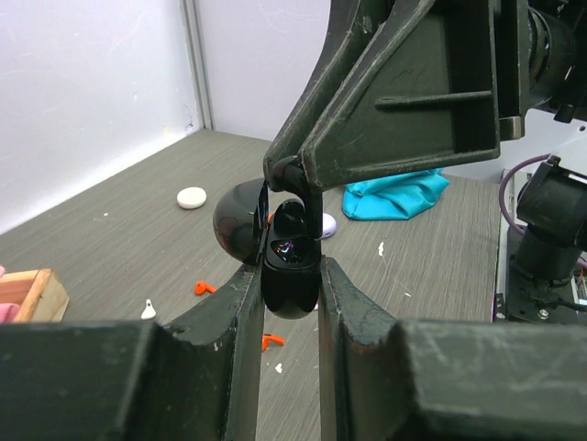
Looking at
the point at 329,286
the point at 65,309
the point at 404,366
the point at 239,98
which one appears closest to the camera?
the point at 404,366

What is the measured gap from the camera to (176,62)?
33.27 inches

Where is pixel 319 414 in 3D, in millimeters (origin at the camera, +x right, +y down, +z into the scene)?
(24, 175, 326)

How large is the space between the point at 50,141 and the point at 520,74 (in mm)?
721

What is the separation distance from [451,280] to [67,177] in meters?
0.683

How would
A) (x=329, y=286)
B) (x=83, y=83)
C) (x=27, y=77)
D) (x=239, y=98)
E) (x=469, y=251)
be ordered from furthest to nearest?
(x=239, y=98) > (x=83, y=83) > (x=27, y=77) > (x=469, y=251) > (x=329, y=286)

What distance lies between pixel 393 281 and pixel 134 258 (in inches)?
14.15

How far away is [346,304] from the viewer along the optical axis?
0.305 ft

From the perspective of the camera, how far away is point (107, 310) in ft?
1.421

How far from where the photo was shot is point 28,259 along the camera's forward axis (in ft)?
1.684

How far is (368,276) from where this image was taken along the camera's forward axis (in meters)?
0.474

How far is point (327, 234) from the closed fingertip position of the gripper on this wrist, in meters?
0.390

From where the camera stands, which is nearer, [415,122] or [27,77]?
[415,122]

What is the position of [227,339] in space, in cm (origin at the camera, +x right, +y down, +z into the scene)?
(-1.2, 2.2, 6.8)

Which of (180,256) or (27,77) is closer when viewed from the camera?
(180,256)

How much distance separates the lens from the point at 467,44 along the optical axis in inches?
5.07

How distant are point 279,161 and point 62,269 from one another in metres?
0.497

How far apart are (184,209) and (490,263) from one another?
479mm

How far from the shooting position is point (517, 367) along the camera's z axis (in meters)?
0.032

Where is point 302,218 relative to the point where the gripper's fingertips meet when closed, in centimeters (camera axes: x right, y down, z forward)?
(0.5, -1.8, -1.4)

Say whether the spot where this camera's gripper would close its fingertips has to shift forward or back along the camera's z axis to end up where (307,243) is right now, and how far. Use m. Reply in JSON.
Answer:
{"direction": "back", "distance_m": 0.019}

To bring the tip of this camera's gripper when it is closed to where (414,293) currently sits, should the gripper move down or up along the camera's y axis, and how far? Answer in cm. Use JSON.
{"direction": "down", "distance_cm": 7.2}

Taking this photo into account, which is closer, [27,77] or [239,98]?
[27,77]

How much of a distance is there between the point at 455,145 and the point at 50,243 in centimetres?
59.9

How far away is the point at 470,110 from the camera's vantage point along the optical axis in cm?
13.2

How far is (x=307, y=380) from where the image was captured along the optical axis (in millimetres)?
354

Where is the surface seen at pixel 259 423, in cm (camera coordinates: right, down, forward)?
(-3.1, 18.0, 32.1)
